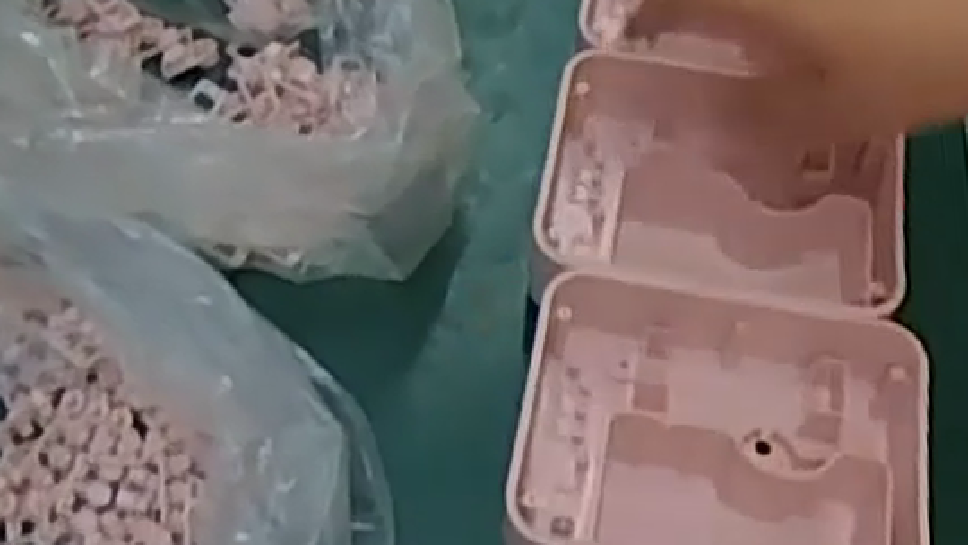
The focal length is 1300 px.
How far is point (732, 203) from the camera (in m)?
0.455
